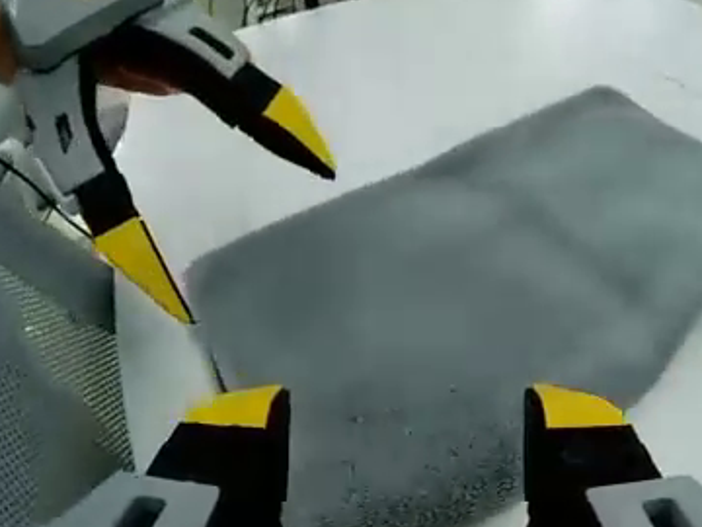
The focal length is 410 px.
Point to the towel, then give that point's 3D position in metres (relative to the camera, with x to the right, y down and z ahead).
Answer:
(529, 239), at (0.102, -0.012, 0.220)

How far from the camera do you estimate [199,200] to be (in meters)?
0.295

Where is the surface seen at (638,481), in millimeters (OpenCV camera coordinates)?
(50, 42, 54)

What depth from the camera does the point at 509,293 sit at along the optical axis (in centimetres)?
20.0

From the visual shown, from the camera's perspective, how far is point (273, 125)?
18.2 centimetres

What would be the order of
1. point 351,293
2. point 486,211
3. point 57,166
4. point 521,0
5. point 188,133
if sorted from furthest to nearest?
point 521,0
point 188,133
point 486,211
point 351,293
point 57,166

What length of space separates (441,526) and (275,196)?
0.227 metres

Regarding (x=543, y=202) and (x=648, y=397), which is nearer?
(x=648, y=397)

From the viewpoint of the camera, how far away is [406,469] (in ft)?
0.507

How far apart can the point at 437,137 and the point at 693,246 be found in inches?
8.03

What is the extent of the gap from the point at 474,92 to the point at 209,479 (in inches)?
14.34

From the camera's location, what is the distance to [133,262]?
0.148 meters

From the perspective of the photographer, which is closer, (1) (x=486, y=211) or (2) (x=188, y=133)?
(1) (x=486, y=211)

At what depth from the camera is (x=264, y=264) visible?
239mm

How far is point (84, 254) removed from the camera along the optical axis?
24.8 centimetres

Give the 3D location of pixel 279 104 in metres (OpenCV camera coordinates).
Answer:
(-0.035, -0.074, 0.183)

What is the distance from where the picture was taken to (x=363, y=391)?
0.595 ft

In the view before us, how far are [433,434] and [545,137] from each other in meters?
0.236
